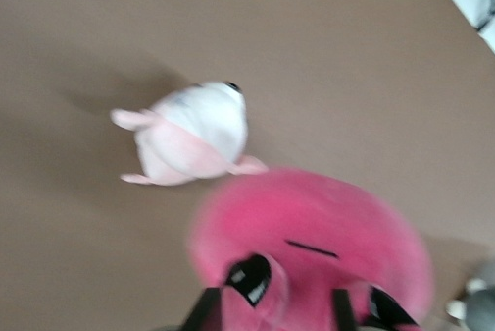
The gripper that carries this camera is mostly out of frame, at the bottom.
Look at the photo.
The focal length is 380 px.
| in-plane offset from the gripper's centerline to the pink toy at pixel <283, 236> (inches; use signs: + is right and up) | [0, 1] |
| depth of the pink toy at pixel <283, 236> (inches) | 8 |
